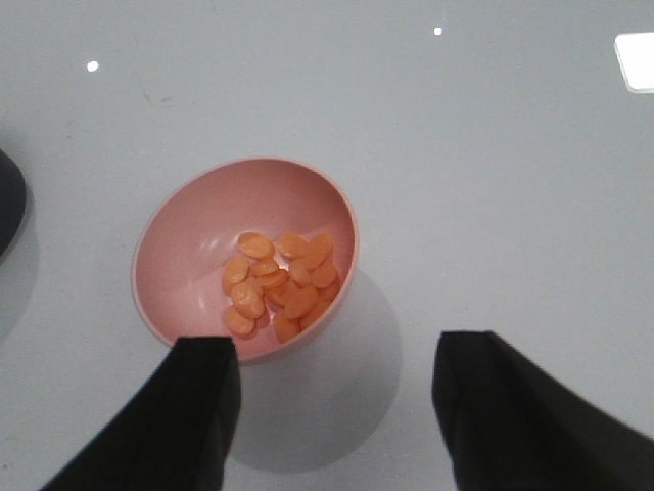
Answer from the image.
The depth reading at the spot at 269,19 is 20.0 in.
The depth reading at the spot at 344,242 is 12.4 in.
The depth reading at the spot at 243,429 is 11.7 in.
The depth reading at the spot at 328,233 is 13.1 in.
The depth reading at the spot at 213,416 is 3.4 in.
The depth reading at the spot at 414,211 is 14.1 in.
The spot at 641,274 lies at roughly 12.3 in from the camera.
